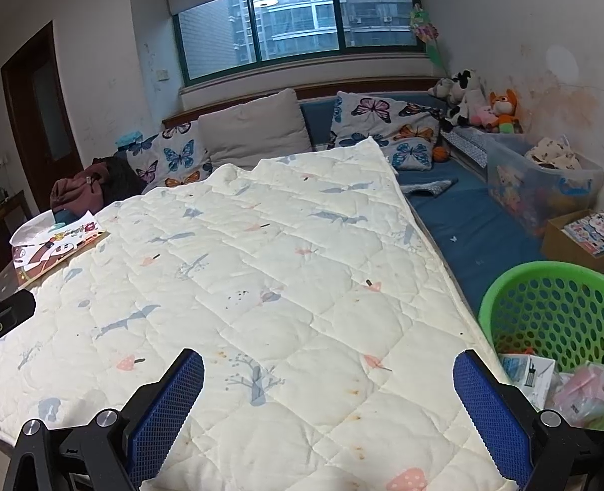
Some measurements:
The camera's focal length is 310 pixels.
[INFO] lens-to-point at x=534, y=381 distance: 24.7 cm
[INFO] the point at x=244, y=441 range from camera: 19.1 cm
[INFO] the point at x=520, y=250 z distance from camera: 76.7 cm
